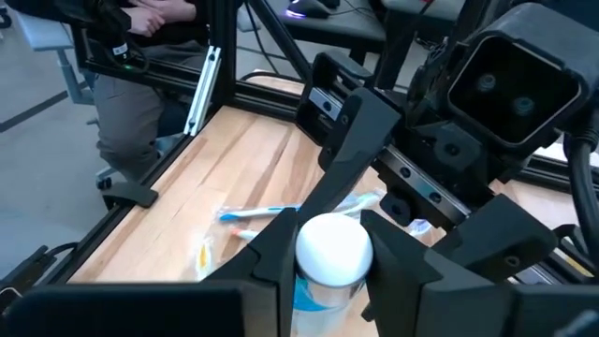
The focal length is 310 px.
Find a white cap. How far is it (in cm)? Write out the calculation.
Location: (333, 243)
Edges: (334, 213), (334, 286)
Apparent size = 286 - 213 = 73 px
Actual size ≈ 2.1 cm
Distance = focal length · actual size / apparent size = 310 · 2.1 / 73 = 8.9 cm
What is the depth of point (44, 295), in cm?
3.5
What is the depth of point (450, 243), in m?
0.122
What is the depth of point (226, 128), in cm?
52.1
